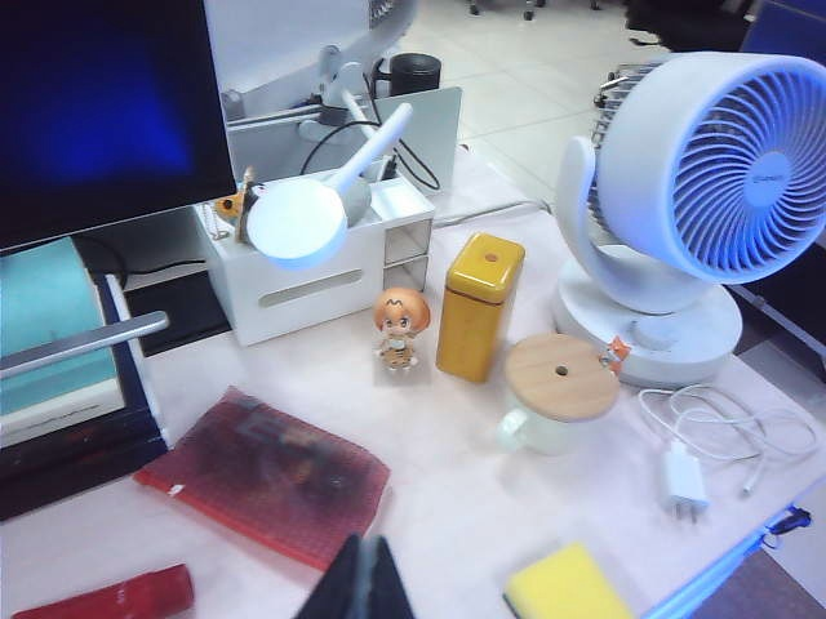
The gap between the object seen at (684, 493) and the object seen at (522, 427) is 8.1 cm.
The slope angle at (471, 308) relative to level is 90 deg.
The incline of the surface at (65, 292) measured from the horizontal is 1 deg.
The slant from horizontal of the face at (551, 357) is 1 deg.
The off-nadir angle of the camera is 48 deg.
